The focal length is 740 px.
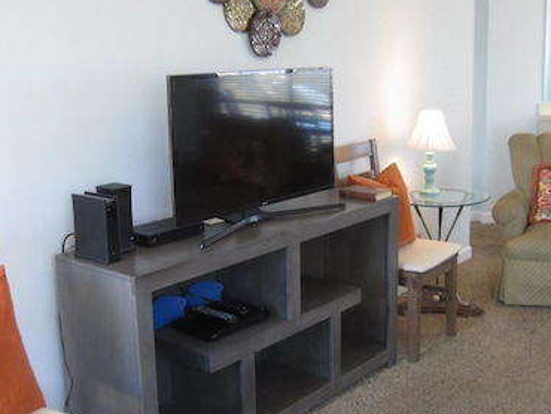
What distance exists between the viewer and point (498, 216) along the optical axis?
419 cm

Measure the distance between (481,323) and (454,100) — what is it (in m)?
1.51

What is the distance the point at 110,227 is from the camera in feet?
7.69

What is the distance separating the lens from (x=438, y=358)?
347cm

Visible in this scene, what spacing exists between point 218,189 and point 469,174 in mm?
2625

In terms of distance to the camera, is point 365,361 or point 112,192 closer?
point 112,192

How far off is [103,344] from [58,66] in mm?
925

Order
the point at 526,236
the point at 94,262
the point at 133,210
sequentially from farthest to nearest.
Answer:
1. the point at 526,236
2. the point at 133,210
3. the point at 94,262

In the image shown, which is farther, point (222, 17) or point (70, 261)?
point (222, 17)

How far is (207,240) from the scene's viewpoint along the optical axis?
2.57 metres

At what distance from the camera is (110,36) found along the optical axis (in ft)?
8.71

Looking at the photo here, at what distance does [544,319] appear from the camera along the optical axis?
3.93 metres

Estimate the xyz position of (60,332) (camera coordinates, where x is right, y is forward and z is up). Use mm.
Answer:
(-731, 2582, -429)

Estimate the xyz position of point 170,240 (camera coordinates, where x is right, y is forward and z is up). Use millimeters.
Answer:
(-368, 2643, -118)

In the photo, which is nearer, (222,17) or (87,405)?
(87,405)

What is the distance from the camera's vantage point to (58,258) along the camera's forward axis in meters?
2.48

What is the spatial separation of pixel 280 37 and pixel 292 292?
3.99ft

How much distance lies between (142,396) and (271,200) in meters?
0.97

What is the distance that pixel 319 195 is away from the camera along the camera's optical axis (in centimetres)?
345

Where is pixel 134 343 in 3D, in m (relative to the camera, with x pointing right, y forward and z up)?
(-0.42, 2.27, -0.41)

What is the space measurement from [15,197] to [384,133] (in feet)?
7.43

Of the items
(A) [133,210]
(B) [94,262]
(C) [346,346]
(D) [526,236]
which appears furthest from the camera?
(D) [526,236]

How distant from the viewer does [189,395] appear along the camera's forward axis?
293 centimetres
